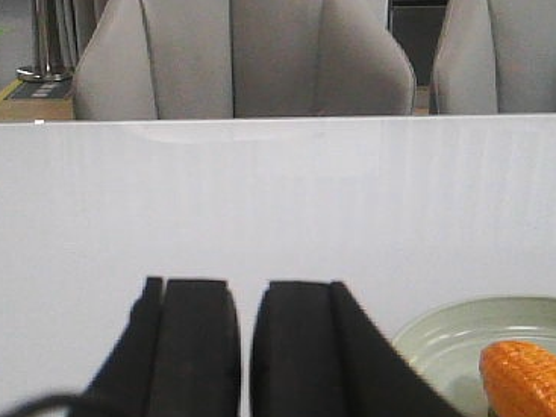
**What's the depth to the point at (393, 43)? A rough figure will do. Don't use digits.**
One thousand eighty-two millimetres.

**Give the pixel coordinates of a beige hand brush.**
Not in view.

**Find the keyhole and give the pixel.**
Not in view.

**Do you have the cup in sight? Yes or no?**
No.

